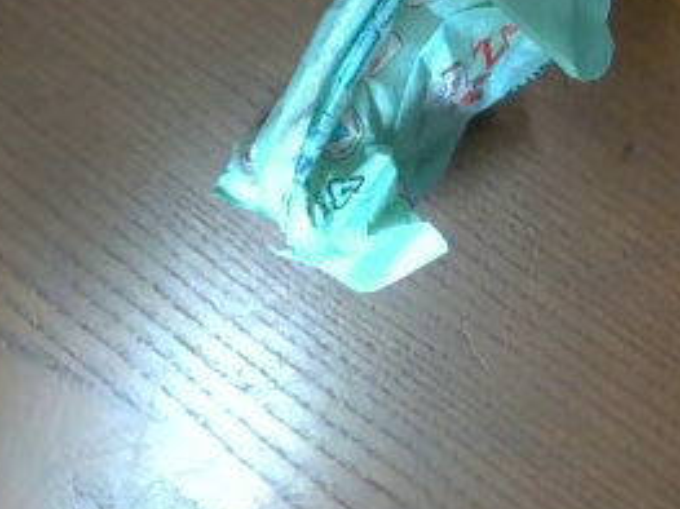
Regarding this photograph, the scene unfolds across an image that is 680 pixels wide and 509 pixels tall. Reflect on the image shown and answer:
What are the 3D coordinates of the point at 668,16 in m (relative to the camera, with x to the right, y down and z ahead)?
(0.080, -0.058, 0.197)

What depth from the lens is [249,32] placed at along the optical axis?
0.220m

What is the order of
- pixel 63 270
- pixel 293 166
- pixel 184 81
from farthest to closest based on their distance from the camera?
1. pixel 63 270
2. pixel 184 81
3. pixel 293 166

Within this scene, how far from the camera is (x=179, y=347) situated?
9.85 inches

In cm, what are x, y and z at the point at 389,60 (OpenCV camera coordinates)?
(1.1, -4.2, 17.7)

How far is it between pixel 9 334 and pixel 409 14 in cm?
16.4

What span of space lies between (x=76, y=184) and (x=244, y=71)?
6.1cm

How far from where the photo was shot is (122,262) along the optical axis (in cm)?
24.6

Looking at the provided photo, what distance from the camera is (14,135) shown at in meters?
0.242

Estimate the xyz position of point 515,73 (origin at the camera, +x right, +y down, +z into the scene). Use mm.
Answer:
(41, -42, 190)

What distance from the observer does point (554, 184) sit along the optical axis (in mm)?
214

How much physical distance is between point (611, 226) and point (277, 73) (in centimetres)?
9.6

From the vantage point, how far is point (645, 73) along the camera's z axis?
0.202 metres

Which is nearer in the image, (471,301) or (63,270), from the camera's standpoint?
(471,301)

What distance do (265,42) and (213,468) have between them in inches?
5.05

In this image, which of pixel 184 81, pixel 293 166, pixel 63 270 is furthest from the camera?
pixel 63 270

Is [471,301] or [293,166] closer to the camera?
[293,166]

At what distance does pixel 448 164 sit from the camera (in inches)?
8.01

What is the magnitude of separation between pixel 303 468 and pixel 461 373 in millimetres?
57

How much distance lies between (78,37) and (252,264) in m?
0.079

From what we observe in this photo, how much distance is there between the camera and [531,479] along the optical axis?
239mm

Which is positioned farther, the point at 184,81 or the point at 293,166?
the point at 184,81

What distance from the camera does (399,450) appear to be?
245mm
